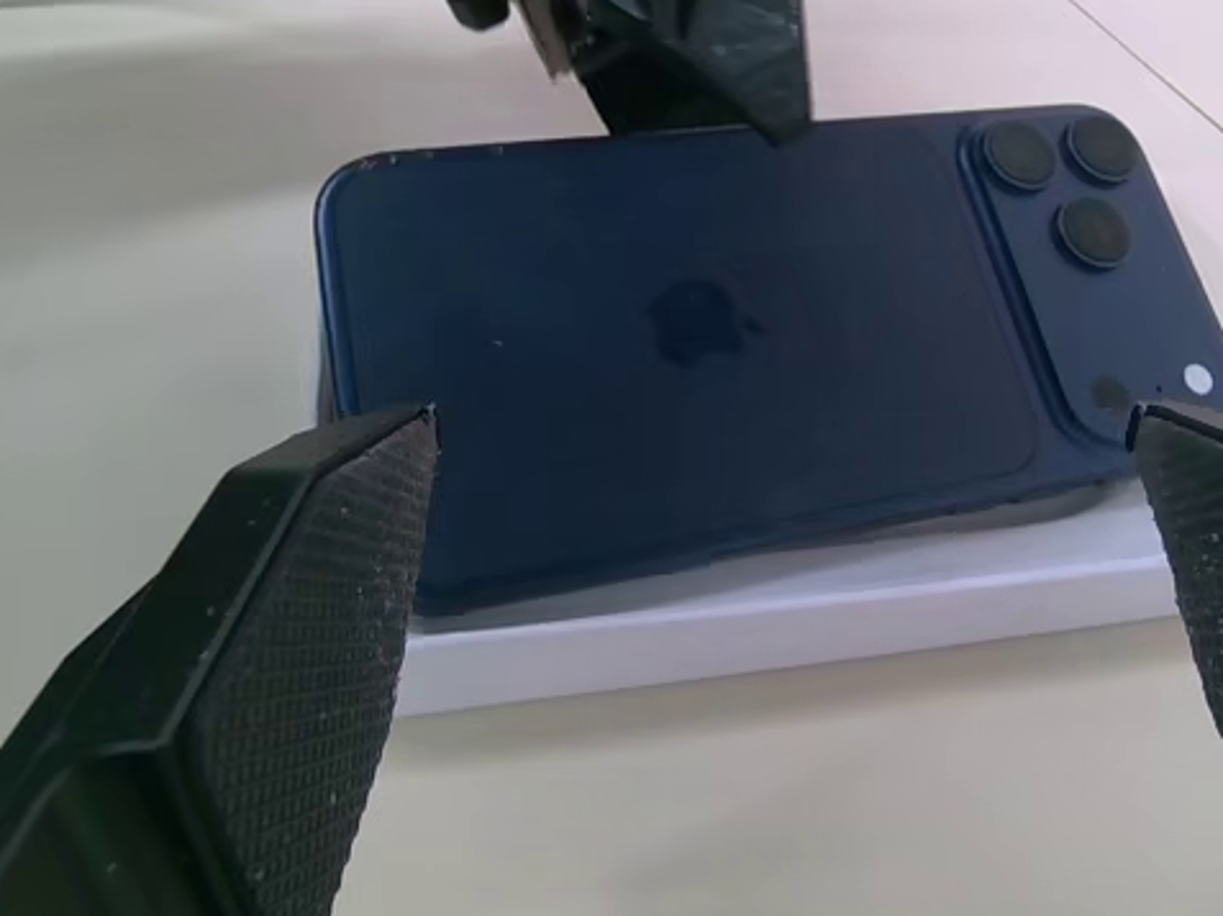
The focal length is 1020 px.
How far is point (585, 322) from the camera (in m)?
0.166
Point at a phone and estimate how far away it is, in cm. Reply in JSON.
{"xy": [701, 345], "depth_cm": 16.9}
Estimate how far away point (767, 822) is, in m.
0.142
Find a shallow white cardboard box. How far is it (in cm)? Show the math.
Position in the image: (821, 601)
Endpoints: (767, 555), (788, 666)
Size in pixels = √((788 - 767)² + (666 - 555)²) = 113 px
Actual size ≈ 1.8 cm
Depth = focal length × actual size / size in pixels = 1020 × 1.8 / 113 = 16.2 cm
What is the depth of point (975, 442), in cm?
17.4
